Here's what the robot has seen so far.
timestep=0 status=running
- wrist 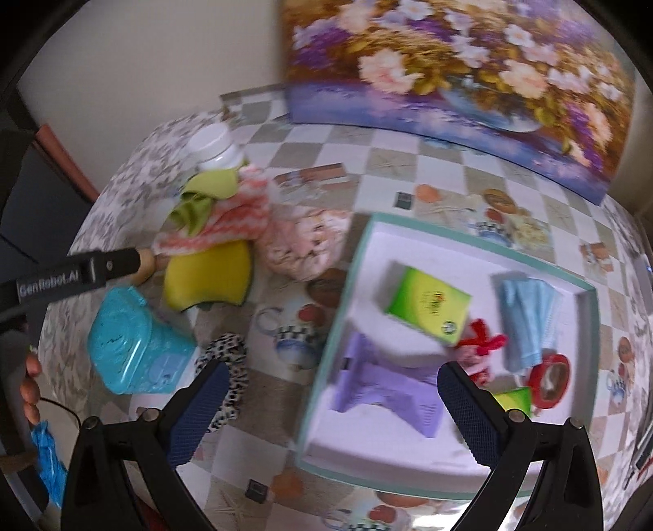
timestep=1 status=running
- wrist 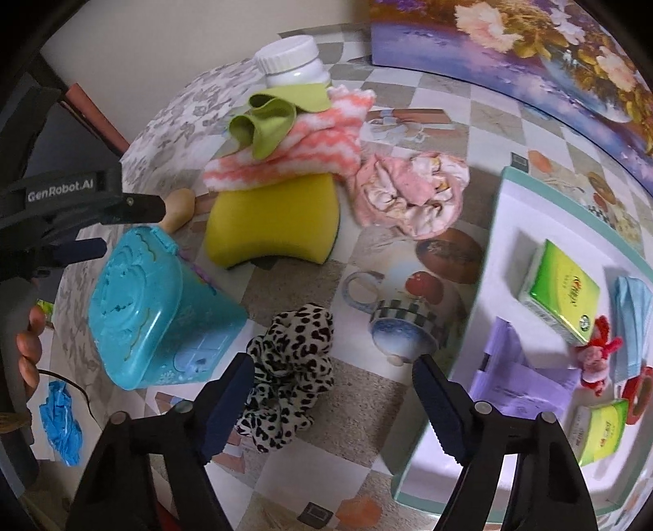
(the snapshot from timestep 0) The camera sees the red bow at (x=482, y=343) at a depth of 181 mm.
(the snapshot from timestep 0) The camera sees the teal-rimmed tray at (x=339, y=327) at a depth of 201 mm.
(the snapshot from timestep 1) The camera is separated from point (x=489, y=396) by 101 mm.
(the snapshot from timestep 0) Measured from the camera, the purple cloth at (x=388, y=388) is 160 mm away.
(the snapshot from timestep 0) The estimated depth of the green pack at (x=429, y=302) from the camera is 195 mm.
